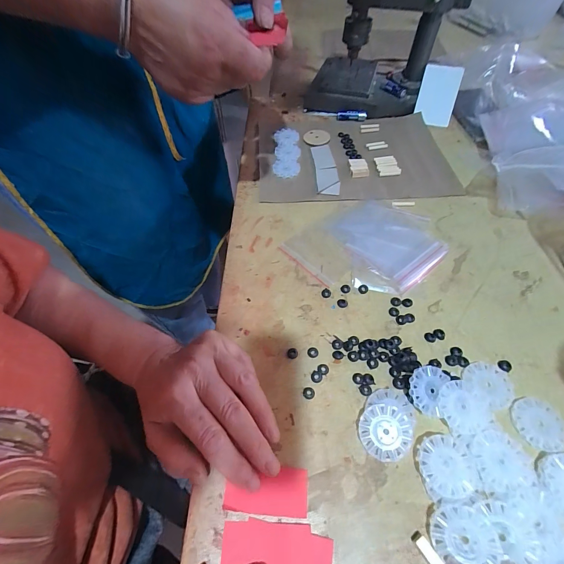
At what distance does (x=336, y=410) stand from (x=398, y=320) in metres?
0.111

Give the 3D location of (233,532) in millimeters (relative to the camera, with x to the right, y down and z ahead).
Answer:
(-33, 172, 204)

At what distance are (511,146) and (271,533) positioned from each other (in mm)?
528

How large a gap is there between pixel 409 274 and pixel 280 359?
16.7 cm

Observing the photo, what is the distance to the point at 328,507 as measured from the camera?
212mm

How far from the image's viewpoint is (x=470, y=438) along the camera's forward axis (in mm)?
230

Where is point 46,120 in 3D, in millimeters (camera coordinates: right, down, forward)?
(-231, -159, 293)

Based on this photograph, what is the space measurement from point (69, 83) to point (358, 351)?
1.212 feet

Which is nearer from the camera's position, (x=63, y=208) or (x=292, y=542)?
(x=292, y=542)

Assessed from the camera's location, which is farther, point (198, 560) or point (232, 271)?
point (232, 271)

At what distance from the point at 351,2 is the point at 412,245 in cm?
45.7

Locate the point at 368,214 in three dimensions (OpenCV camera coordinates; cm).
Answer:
(11.0, -8.5, 37.7)

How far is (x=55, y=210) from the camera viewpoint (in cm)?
35.8

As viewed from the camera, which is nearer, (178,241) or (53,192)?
(53,192)

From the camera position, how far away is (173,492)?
0.359 metres

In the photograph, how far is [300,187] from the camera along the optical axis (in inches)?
16.29

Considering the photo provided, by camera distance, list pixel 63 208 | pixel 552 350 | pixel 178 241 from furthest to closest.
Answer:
pixel 178 241 → pixel 63 208 → pixel 552 350

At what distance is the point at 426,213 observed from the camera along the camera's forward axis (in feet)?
1.272

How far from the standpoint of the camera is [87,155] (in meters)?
0.341

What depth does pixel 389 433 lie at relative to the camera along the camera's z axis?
0.230m

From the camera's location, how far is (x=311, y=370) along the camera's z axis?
26.8 centimetres

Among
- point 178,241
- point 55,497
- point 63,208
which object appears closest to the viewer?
point 55,497

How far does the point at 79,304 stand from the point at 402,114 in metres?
0.574
